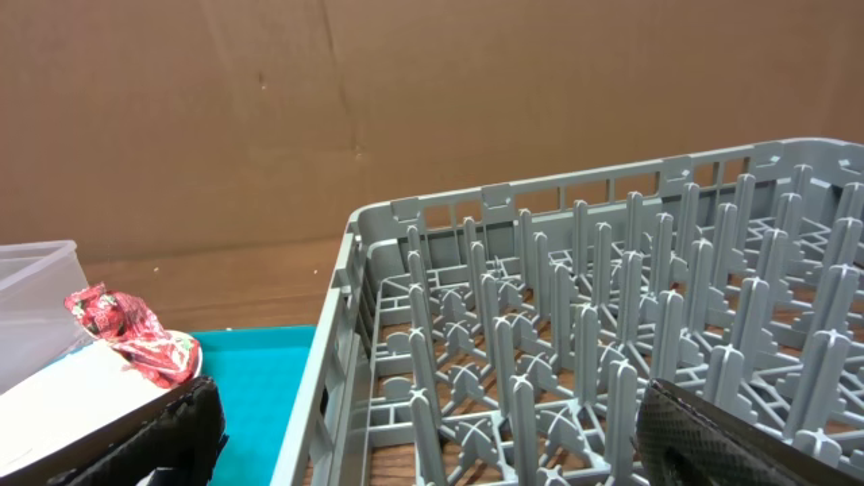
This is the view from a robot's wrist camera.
the teal tray seen at column 253, row 357 distance from viewpoint: 0.419 metres
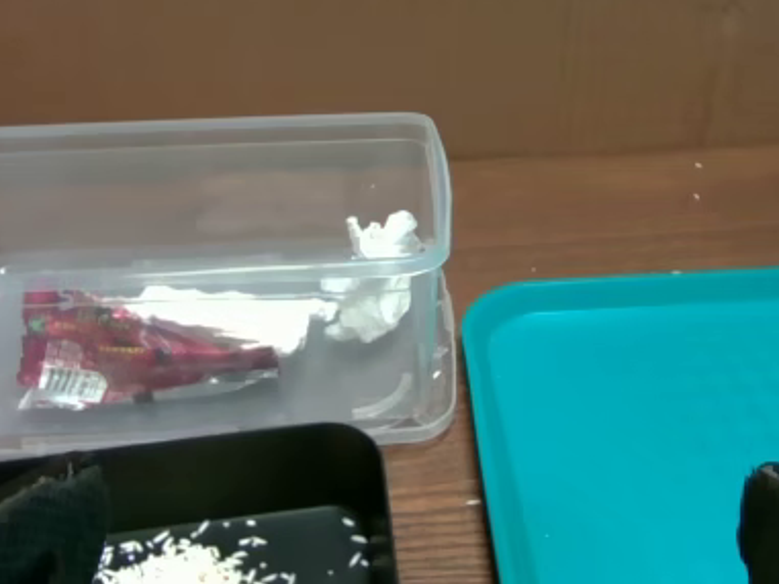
the teal tray seen at column 663, row 378 distance from viewpoint: 0.352 metres
